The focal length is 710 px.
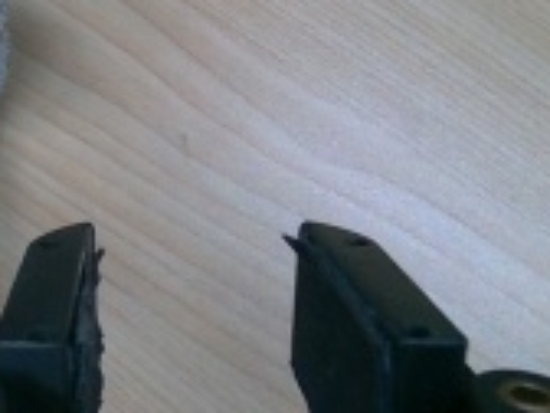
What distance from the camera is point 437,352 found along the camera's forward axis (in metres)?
0.075

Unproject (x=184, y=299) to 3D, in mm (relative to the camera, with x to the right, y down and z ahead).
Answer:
(-26, 27, 201)

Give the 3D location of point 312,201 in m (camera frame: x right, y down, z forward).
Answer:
(0.010, -0.001, 0.215)

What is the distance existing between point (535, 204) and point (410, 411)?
0.160 meters

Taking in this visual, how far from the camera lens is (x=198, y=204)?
21.0cm

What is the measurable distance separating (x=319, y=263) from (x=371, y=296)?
1.2 centimetres

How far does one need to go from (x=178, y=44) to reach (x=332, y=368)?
0.157 metres

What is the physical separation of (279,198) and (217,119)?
0.101 feet

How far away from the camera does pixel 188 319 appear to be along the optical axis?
0.199m

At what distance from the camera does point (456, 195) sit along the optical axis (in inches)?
8.71

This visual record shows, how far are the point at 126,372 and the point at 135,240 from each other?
3.8 cm

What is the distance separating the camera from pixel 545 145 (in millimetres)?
230

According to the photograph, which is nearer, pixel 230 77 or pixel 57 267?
pixel 57 267

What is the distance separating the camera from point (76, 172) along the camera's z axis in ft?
0.680

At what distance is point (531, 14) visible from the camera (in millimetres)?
242

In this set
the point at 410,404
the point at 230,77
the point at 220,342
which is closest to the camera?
the point at 410,404

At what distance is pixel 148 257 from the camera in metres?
0.203

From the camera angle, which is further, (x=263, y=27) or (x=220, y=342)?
(x=263, y=27)

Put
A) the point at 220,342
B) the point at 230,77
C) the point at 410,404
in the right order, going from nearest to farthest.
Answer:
the point at 410,404 < the point at 220,342 < the point at 230,77

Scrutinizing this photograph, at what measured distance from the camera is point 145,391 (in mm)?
192

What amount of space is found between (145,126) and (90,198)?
28mm

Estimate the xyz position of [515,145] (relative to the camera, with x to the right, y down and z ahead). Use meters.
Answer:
(0.069, -0.018, 0.228)

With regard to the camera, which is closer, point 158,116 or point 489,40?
point 158,116
